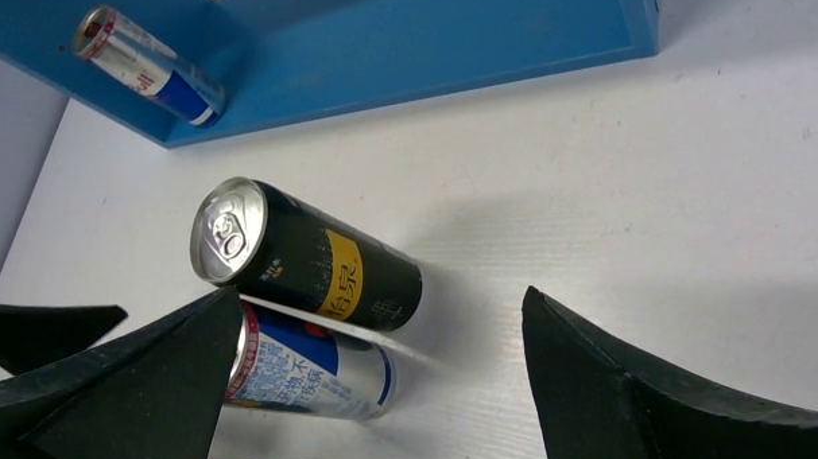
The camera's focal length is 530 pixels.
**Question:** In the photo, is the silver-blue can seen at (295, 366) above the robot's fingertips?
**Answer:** No.

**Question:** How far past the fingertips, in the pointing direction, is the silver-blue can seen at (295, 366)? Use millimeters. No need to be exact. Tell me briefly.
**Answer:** 40 millimetres or so.

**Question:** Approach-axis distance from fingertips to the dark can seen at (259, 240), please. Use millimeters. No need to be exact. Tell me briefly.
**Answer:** Around 72 millimetres to go.

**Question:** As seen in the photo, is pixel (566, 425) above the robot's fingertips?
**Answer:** No.

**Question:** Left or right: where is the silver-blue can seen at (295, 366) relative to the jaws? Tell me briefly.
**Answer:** Pretty sure it's left.

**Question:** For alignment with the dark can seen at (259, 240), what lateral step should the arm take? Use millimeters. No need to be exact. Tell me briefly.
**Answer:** Close to 58 millimetres to the left.

